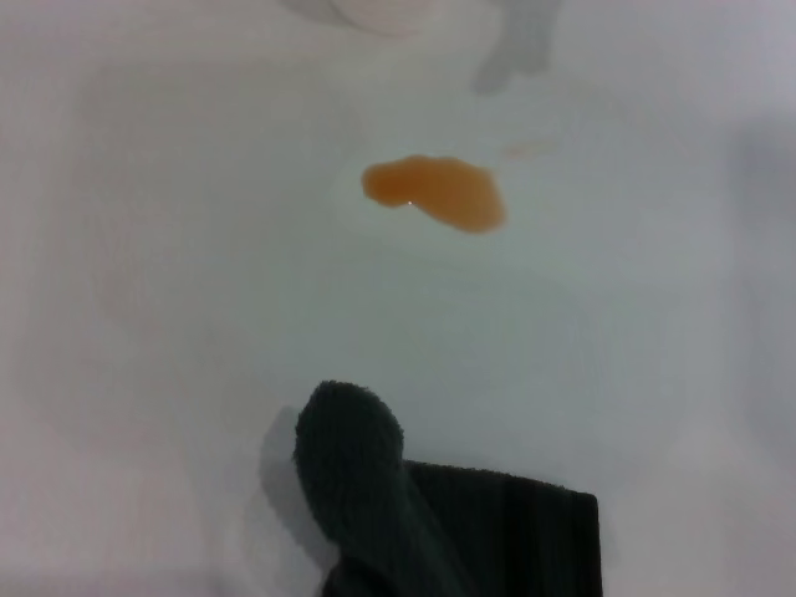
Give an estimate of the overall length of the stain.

5.4 cm

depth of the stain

28.8 cm

